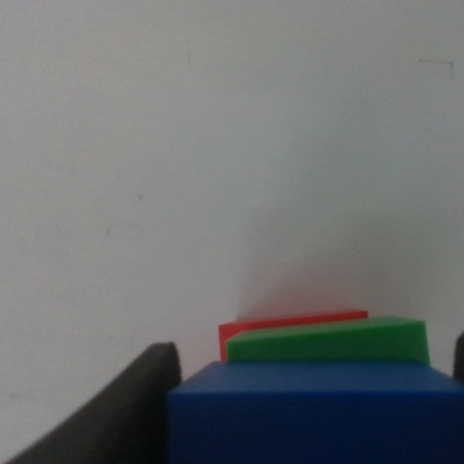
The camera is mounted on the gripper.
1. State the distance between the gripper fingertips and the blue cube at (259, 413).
about 1.9 cm
